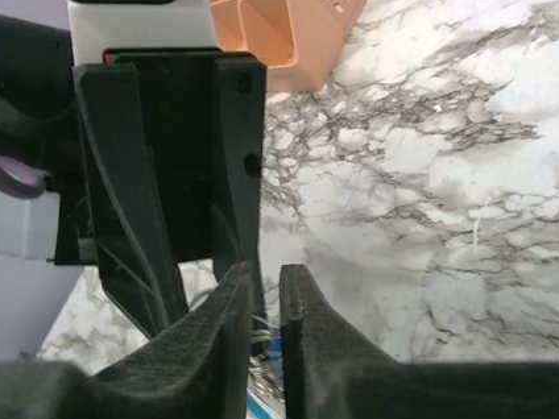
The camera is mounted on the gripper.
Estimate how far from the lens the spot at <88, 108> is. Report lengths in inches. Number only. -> 7.3
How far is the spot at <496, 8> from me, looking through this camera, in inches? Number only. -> 16.3
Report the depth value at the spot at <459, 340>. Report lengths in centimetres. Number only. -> 30.9
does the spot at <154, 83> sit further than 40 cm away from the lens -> no
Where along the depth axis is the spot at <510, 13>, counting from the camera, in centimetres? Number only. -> 40.1
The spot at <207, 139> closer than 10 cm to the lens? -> no
